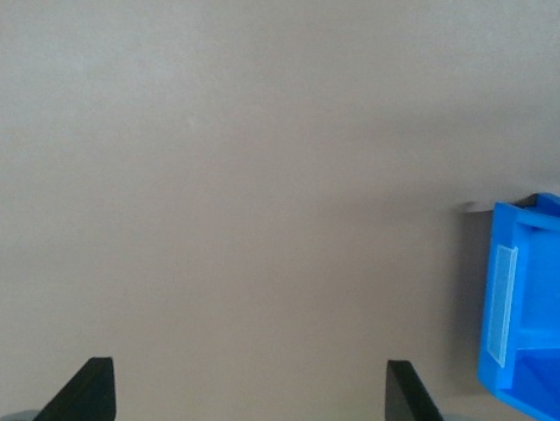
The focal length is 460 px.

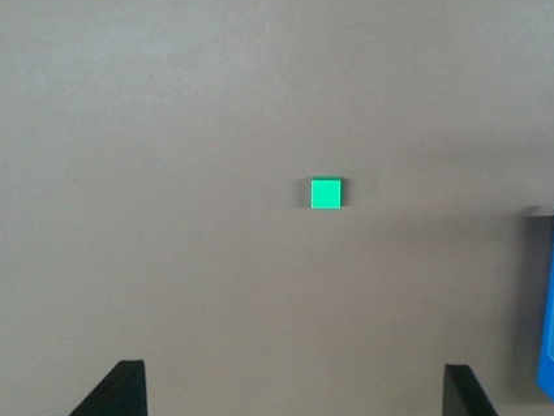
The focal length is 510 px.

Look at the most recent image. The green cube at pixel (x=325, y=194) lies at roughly 24.4 inches from the camera.
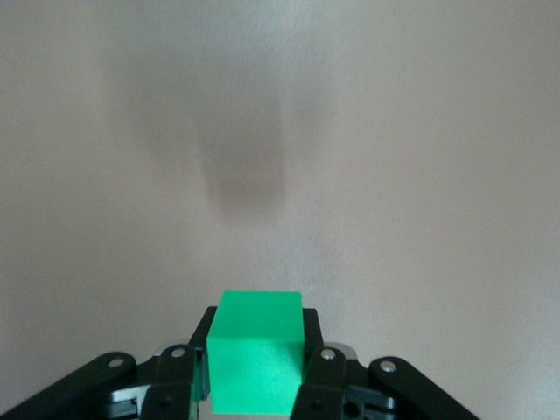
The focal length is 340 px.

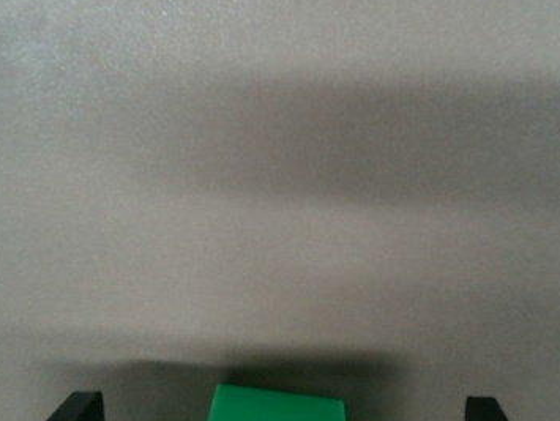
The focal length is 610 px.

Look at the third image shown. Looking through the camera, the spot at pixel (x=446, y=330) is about 10.4 inches away.
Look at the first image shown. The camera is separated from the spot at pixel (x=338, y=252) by 23.5 inches.
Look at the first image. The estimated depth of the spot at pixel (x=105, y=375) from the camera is 5.7 inches.
